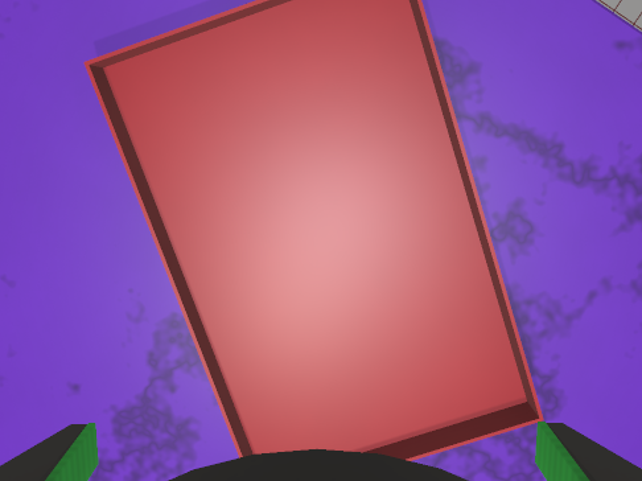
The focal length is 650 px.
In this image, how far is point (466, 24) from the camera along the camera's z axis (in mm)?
354

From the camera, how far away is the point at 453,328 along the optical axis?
0.383 metres

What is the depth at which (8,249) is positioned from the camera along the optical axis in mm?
377

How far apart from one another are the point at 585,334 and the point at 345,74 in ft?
0.679

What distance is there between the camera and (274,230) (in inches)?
14.63

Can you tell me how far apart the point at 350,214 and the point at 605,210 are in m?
0.145

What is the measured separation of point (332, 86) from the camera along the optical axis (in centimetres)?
35.7

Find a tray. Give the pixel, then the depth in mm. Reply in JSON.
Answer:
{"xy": [322, 220], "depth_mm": 371}

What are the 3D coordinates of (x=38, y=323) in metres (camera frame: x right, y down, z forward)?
(-0.166, 0.049, 0.385)

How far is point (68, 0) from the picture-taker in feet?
1.153

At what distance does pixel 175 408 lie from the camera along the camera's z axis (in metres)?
0.395

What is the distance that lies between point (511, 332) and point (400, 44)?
17.0 centimetres

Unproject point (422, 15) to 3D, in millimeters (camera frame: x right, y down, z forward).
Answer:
(51, -113, 329)

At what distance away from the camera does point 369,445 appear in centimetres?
39.6

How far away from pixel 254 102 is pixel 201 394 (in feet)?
0.576
